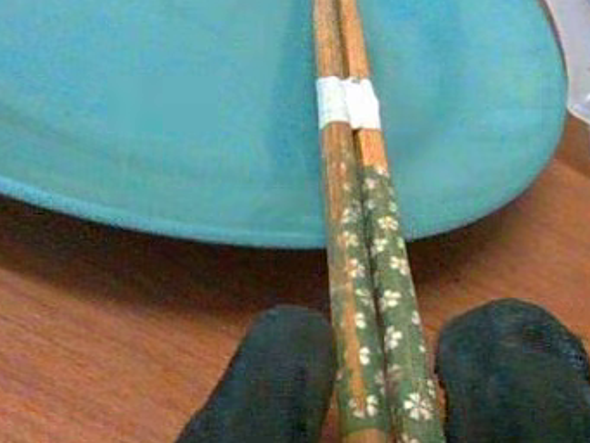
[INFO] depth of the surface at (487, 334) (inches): 3.4
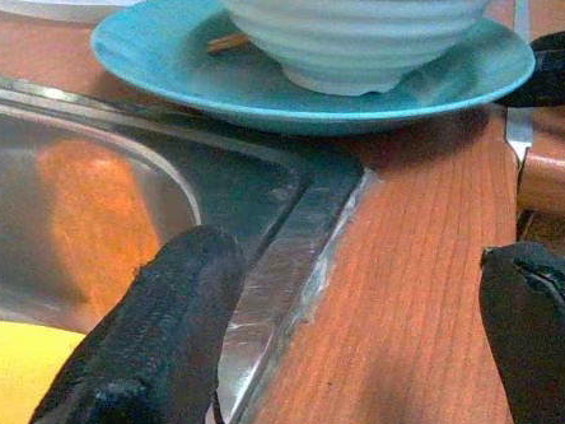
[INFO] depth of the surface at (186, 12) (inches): 13.2
